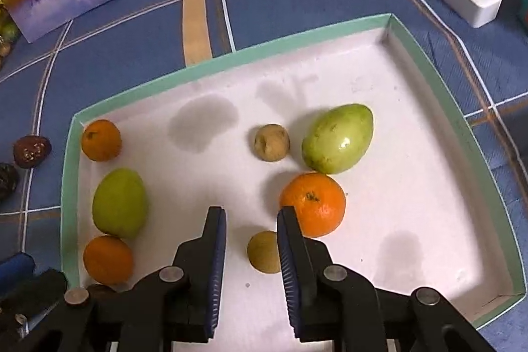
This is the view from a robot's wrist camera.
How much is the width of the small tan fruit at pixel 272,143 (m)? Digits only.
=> 0.024
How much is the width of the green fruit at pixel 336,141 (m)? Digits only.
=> 0.036
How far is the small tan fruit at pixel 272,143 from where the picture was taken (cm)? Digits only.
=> 19.8
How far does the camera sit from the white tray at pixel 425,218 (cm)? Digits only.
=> 16.9
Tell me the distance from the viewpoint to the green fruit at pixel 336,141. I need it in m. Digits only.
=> 0.173
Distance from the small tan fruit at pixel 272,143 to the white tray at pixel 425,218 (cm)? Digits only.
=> 11.3
